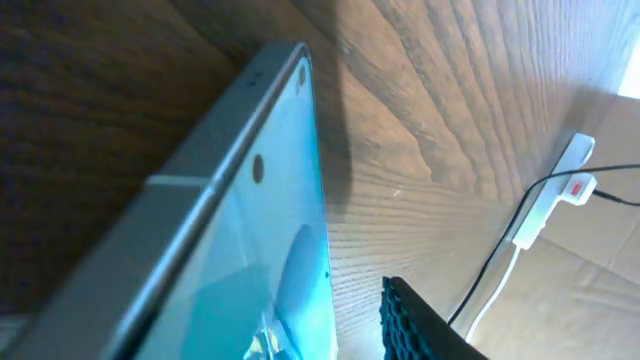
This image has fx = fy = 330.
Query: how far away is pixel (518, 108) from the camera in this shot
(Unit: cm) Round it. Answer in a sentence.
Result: Pixel (518, 108) lies at roughly 21 cm from the camera.
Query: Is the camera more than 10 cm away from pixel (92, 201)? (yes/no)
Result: no
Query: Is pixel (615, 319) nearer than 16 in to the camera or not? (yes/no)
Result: no
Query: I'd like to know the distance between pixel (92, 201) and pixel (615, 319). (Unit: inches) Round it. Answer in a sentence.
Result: The actual distance between pixel (92, 201) and pixel (615, 319) is close to 42 in.
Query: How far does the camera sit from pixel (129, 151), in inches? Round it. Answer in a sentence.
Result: The z-distance from the camera to pixel (129, 151) is 2 in.
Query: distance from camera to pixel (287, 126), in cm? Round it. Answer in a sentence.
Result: Pixel (287, 126) lies at roughly 6 cm from the camera.
